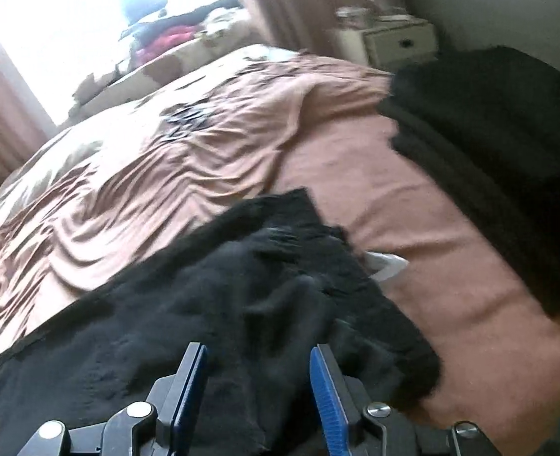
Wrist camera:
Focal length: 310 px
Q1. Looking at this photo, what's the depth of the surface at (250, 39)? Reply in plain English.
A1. Around 1488 millimetres.

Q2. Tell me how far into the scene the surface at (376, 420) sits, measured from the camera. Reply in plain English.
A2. 67 millimetres or so.

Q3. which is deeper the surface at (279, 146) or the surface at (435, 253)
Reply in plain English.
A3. The more distant is the surface at (279, 146).

